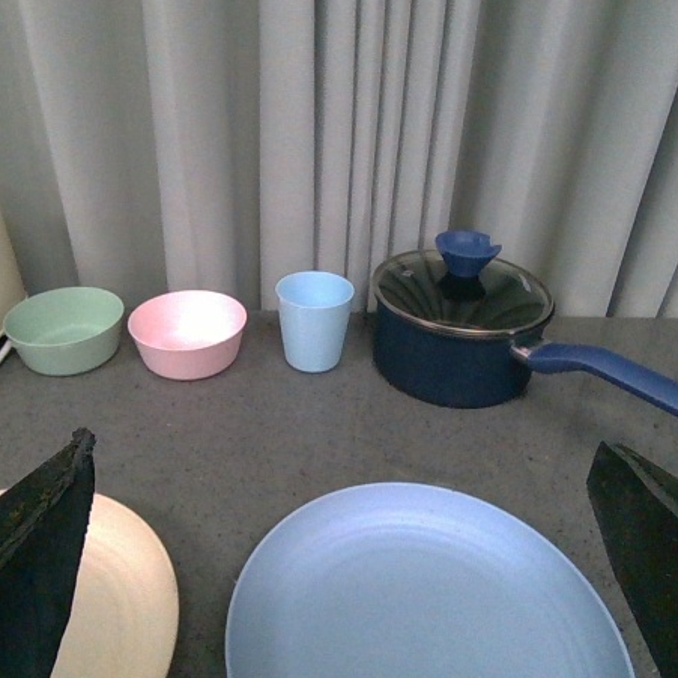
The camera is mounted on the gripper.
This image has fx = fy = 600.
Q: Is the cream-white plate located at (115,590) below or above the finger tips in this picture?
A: below
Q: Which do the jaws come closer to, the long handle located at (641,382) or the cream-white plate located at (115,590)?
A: the cream-white plate
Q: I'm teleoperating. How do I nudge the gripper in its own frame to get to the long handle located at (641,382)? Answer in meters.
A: 0.25 m to the right, then 0.19 m down, then 0.29 m forward
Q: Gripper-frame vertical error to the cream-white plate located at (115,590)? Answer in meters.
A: 0.26 m down
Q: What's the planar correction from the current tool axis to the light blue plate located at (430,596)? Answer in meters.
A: 0.08 m to the right, then 0.27 m down
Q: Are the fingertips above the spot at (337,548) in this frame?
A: yes
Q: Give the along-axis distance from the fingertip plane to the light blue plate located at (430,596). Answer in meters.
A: 0.17 m
